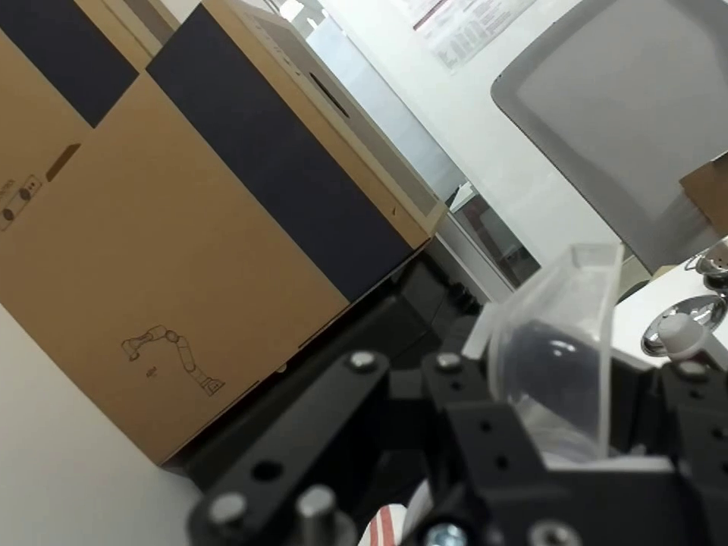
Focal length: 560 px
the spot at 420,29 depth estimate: 3.37m.
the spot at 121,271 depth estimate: 1.11m.
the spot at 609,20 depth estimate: 1.07m.
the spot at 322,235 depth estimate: 0.99m.
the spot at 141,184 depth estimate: 1.05m.
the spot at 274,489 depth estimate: 0.09m.
